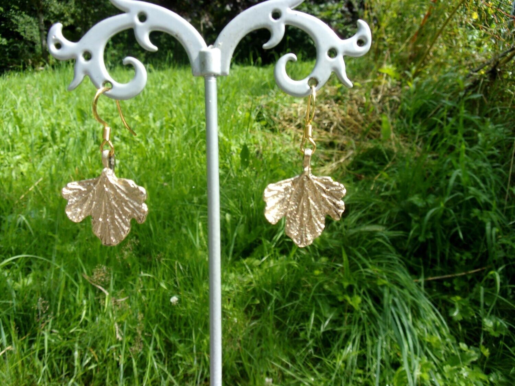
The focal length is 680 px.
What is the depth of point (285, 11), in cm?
18.7
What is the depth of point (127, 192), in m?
0.187
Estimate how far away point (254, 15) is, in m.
0.187
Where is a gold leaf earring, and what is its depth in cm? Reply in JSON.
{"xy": [305, 194], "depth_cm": 19.3}
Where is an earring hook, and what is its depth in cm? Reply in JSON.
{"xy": [104, 123], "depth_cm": 19.0}
